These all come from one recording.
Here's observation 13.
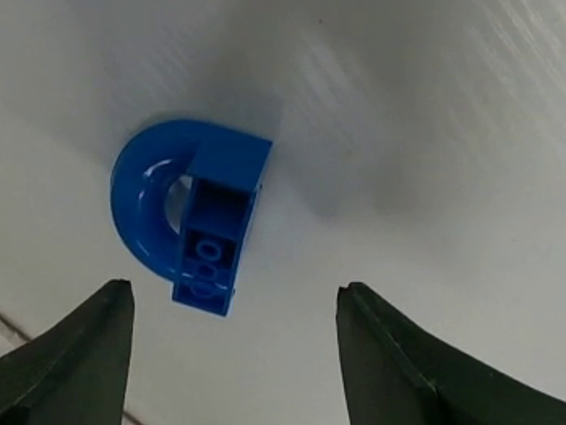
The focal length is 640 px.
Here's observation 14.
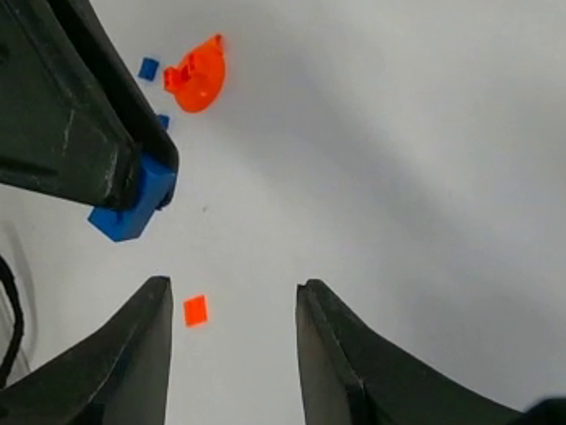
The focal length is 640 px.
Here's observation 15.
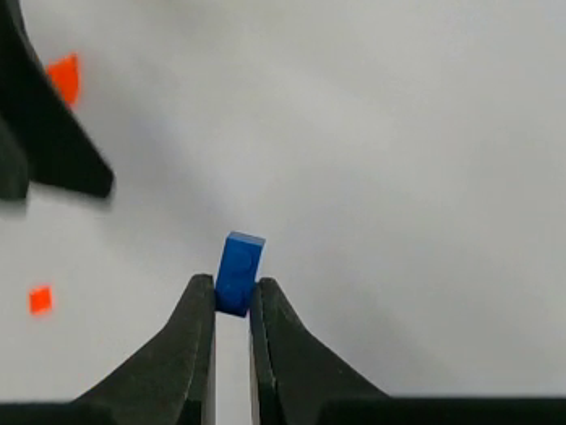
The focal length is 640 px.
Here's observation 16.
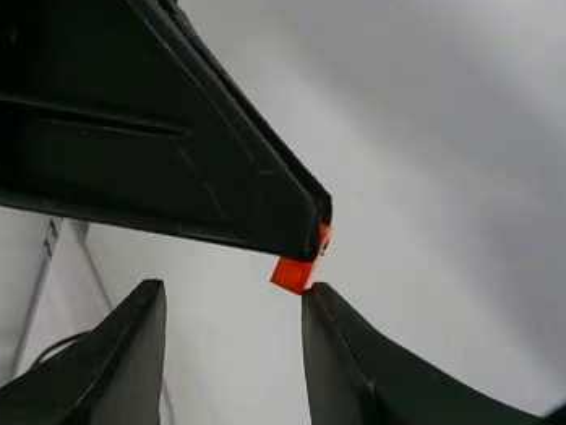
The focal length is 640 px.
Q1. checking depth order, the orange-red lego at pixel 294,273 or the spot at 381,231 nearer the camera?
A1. I'd say the orange-red lego at pixel 294,273.

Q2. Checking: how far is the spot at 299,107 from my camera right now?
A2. It's roughly 381 millimeters from the lens.

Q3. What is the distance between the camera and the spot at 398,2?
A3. Maybe 322 millimeters.

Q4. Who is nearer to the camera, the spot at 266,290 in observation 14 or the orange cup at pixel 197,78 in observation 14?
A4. I'd say the spot at 266,290 in observation 14.

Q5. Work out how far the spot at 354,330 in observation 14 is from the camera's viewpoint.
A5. Approximately 109 millimeters.

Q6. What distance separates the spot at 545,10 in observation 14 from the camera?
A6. The depth is 290 millimeters.

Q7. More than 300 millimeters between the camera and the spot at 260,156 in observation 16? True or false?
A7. False

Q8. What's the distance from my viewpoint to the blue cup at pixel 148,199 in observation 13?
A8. Its depth is about 164 millimeters.

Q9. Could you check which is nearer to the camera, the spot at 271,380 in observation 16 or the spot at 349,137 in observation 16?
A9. The spot at 349,137 in observation 16, it seems.

